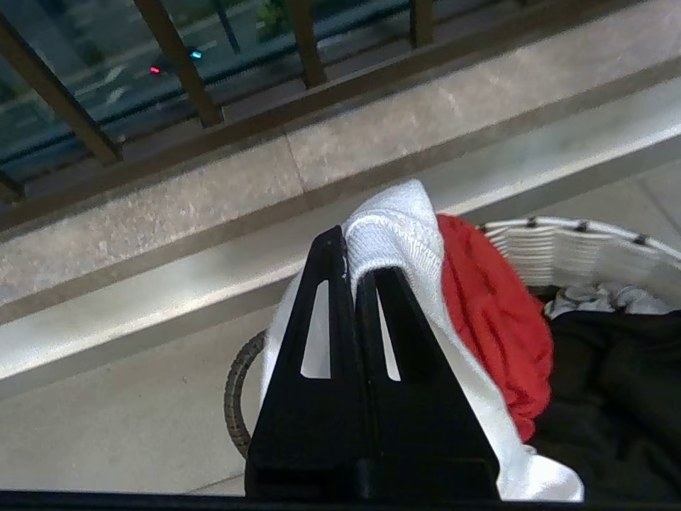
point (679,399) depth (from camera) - 0.348 m
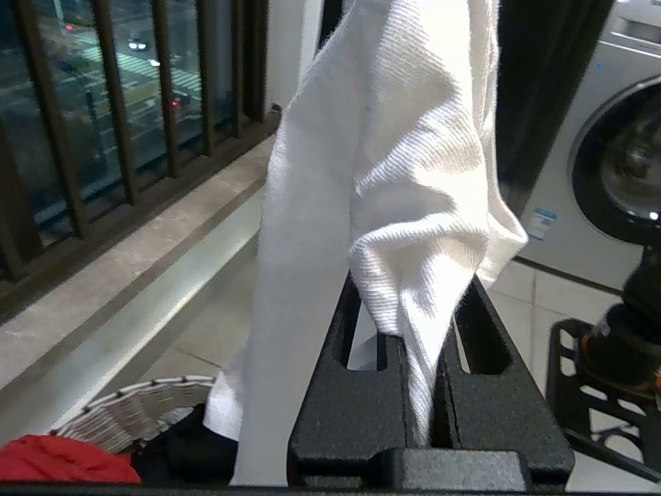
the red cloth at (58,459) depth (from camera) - 0.512 m
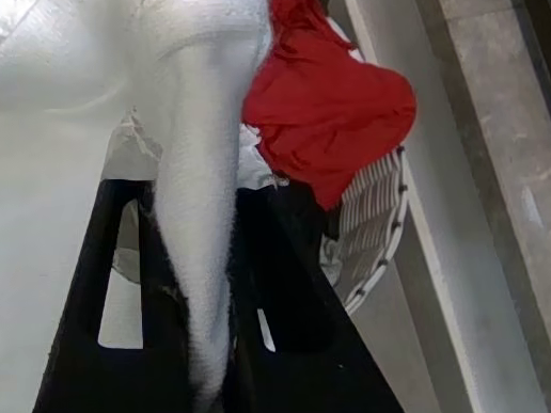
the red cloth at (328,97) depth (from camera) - 0.694 m
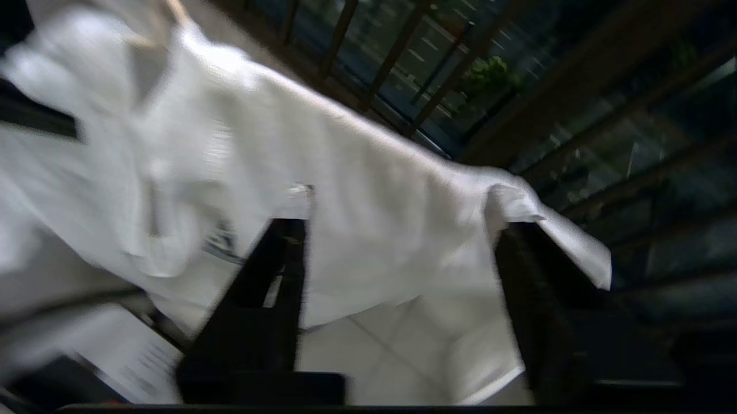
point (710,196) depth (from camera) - 0.668 m
